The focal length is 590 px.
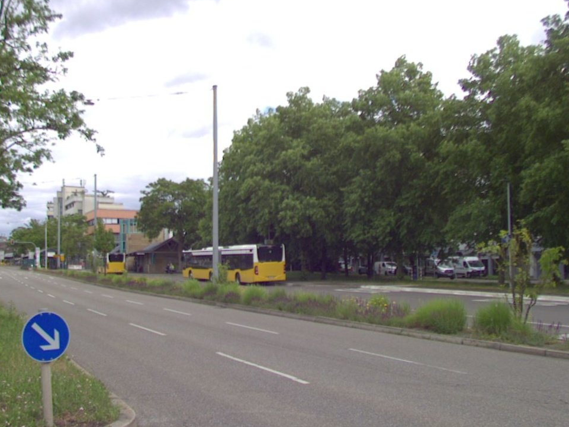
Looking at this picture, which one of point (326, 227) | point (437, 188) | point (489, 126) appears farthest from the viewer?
point (326, 227)

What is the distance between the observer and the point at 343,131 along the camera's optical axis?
4593 cm

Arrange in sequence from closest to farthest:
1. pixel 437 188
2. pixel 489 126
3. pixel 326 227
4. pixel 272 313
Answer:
pixel 272 313 < pixel 489 126 < pixel 437 188 < pixel 326 227

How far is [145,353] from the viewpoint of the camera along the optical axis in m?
10.9

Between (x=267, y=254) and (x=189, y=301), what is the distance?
570 inches

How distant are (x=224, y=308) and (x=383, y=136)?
20.9 meters

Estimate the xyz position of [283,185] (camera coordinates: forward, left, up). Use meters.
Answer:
(50.70, 0.19, 2.29)

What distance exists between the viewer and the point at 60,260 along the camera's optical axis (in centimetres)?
7573

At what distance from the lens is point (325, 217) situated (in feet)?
147

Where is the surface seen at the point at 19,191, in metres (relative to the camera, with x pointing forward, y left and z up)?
(38.74, 18.13, 1.52)

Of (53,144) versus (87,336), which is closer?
(53,144)

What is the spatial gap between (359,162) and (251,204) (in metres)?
9.75

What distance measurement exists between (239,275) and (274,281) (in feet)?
10.7

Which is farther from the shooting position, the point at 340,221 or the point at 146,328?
the point at 340,221

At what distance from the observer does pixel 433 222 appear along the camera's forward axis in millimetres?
41815

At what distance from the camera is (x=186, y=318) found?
2014cm

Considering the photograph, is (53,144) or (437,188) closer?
(53,144)

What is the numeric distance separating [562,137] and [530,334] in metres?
23.7

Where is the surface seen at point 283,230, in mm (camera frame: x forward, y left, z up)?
(51972, 125, -1403)

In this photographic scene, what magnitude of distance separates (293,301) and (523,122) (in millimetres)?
19034

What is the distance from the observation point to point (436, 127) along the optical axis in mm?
40170

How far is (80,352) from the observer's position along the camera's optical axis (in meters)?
10.7

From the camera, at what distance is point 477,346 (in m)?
13.5
